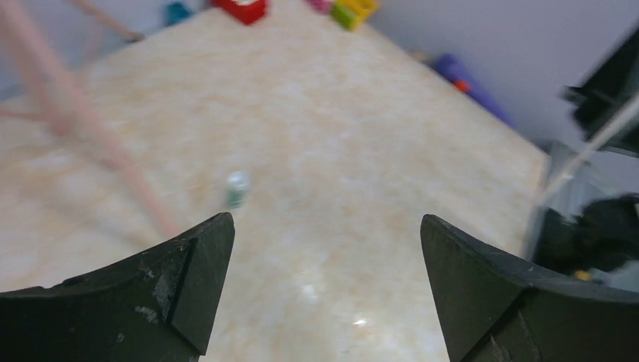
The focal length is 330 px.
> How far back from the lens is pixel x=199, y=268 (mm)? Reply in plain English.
From the lens, pixel x=199, y=268 is about 111 millimeters away.
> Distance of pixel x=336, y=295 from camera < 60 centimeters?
yes
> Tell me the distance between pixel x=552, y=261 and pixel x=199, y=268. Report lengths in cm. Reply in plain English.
Measured point to point, pixel x=552, y=261 and pixel x=199, y=268 are 58.7 centimeters apart.
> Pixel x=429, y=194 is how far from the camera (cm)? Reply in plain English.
Pixel x=429, y=194 is at a depth of 53.8 centimeters.
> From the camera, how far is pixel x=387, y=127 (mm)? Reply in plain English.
Pixel x=387, y=127 is at a depth of 585 millimeters.
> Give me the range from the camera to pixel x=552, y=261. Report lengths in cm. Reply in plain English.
Pixel x=552, y=261 lies at roughly 51.9 centimeters from the camera.
